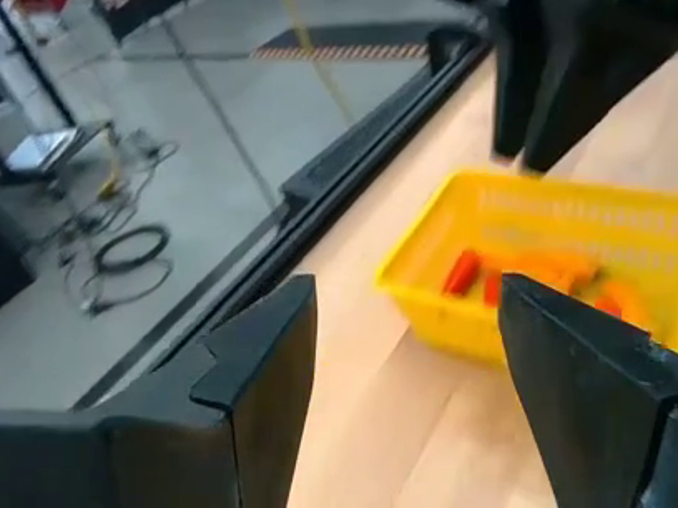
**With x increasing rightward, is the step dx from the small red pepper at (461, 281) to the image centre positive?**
no

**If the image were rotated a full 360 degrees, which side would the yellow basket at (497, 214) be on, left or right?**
right

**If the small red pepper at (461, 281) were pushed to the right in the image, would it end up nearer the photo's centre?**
no

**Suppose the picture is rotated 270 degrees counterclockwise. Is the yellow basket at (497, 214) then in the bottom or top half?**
bottom

